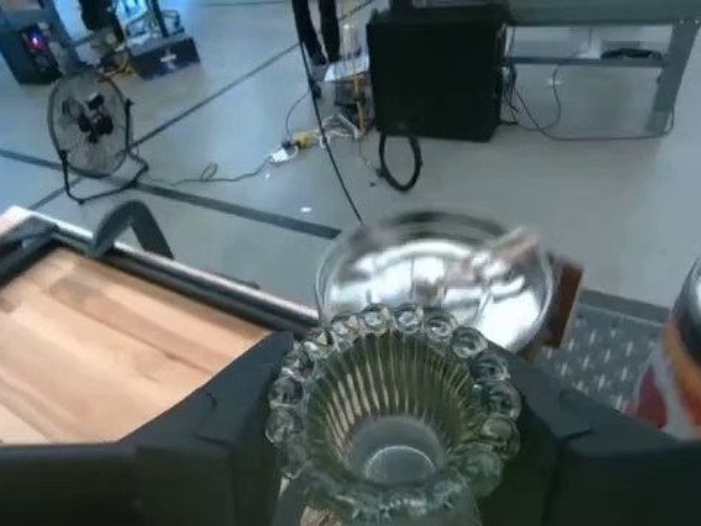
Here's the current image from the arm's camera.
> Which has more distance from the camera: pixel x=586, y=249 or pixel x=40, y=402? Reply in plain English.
In terms of distance to the camera, between pixel x=40, y=402 and pixel x=586, y=249 the larger belongs to pixel x=586, y=249.
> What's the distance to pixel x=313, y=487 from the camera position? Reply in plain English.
From the lens, pixel x=313, y=487 is about 75mm away.
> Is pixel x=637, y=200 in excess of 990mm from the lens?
Yes.
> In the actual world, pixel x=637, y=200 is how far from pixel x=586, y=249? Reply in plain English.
The direct distance between pixel x=637, y=200 and pixel x=586, y=249 works out to 372mm.
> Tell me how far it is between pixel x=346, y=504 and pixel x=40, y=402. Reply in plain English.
Pixel x=346, y=504 and pixel x=40, y=402 sit about 459mm from each other.
